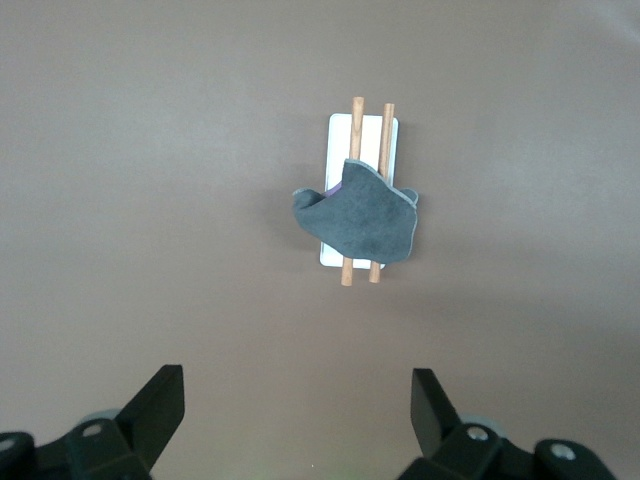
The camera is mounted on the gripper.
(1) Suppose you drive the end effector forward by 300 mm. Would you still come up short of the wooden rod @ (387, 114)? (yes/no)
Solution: yes
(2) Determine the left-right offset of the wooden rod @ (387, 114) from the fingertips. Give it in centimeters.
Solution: right 9.4
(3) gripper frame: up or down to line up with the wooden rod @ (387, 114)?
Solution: up
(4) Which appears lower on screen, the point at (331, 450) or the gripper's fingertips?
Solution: the point at (331, 450)
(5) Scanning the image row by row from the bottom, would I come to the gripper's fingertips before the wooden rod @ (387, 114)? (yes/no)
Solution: yes
